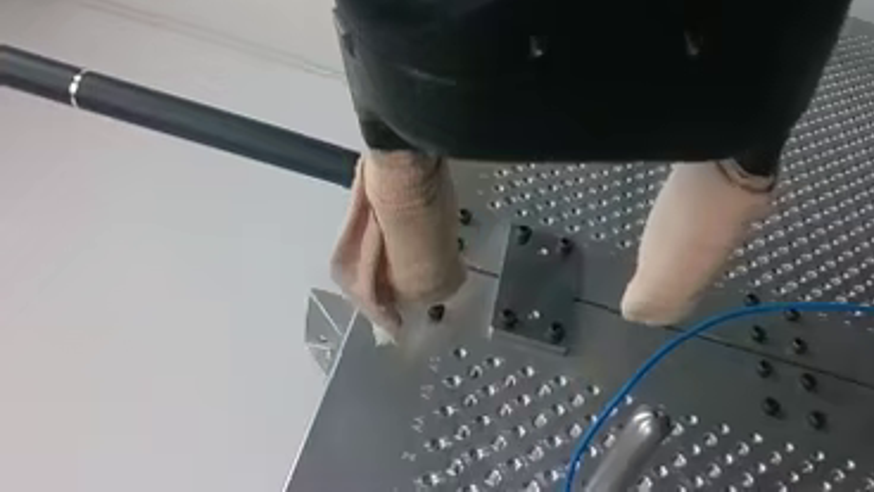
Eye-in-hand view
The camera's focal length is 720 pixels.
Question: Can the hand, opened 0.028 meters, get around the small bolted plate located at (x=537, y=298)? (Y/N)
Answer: N.

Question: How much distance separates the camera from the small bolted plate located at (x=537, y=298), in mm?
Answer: 453

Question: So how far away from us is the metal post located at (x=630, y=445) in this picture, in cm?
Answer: 21.7

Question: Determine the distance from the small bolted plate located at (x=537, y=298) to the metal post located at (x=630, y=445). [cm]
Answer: 23.7

